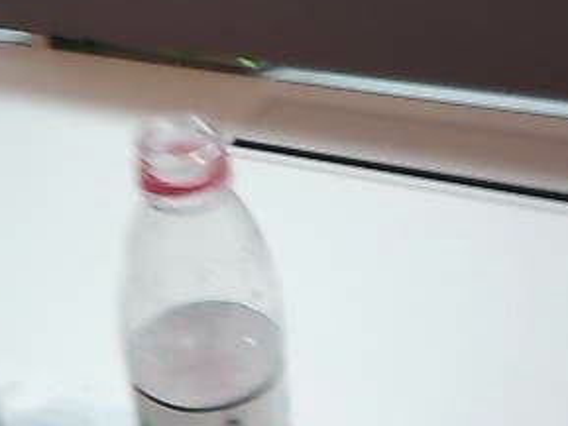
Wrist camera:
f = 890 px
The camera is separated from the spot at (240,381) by 0.322 m.
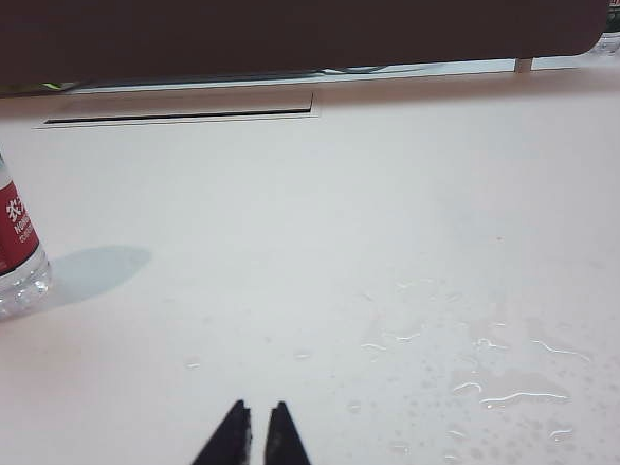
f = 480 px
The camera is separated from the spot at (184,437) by 0.248 m.
